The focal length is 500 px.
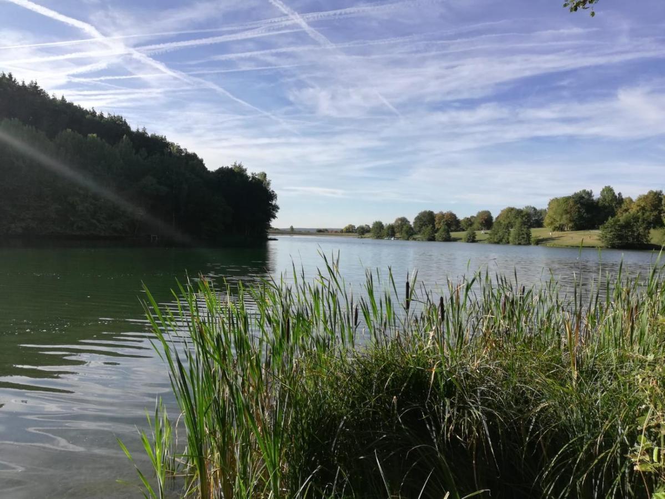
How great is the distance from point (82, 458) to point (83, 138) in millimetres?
56619

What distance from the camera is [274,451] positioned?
2.93m

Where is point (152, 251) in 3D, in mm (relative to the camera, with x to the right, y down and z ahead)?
(-14714, 204, 40562)

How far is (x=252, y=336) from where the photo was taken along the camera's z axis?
3.61 m

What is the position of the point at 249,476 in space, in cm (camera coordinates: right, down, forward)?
(-52, 142, 309)

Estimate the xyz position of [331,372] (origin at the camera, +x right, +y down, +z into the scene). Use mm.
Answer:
(-8, 903, 3641)

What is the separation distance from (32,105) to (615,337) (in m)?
76.0

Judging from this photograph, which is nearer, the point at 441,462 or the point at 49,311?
the point at 441,462

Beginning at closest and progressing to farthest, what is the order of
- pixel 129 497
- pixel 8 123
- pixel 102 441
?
1. pixel 129 497
2. pixel 102 441
3. pixel 8 123

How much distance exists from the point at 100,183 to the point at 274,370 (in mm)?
54319

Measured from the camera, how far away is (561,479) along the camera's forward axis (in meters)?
3.18

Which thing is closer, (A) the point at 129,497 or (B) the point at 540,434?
(B) the point at 540,434

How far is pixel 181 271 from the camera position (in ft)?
82.3

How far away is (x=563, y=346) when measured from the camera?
14.1 ft

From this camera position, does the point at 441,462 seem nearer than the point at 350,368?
Yes

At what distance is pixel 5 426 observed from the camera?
18.5ft

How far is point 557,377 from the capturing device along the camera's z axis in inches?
152

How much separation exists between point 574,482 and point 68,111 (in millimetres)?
79382

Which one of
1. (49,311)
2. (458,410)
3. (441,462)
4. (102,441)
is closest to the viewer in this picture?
(441,462)

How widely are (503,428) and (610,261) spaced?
51.4 m

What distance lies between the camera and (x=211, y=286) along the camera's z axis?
3.84 metres

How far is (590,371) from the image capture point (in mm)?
3834

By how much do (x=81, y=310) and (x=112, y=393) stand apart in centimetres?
768
